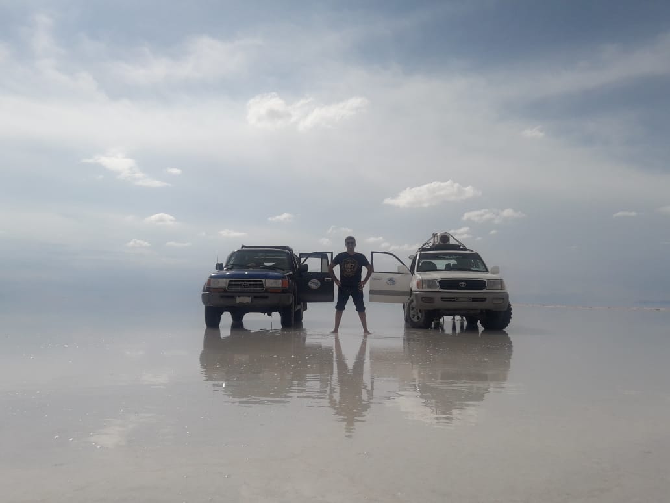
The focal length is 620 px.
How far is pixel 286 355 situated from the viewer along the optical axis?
895 centimetres

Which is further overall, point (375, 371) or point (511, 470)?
point (375, 371)

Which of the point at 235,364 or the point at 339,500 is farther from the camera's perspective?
the point at 235,364

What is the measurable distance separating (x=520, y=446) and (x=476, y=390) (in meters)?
2.10

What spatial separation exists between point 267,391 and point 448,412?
6.00 ft

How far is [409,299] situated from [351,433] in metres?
9.75

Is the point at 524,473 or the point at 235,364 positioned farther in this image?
the point at 235,364

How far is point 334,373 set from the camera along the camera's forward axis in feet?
23.9

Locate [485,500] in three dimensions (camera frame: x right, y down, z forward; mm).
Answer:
(769, 1271, 3193)

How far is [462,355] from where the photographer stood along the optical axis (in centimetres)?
927

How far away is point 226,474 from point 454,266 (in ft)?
37.7

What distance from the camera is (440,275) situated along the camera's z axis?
1344 centimetres

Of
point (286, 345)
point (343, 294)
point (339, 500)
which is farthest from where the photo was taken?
point (343, 294)

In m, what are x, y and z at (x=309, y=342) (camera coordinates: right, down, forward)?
(-0.45, 1.59, 10.88)

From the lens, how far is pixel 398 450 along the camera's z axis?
13.1ft

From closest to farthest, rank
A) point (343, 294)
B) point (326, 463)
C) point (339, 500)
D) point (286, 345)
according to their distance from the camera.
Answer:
point (339, 500), point (326, 463), point (286, 345), point (343, 294)

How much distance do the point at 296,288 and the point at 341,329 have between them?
1445mm

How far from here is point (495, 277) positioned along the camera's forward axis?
13352 mm

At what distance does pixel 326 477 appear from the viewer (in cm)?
350

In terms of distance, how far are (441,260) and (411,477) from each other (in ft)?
38.1

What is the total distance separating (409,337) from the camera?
11938mm

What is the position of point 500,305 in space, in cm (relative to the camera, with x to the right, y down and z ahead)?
(352, 115, 1325)

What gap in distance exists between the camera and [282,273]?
1352cm
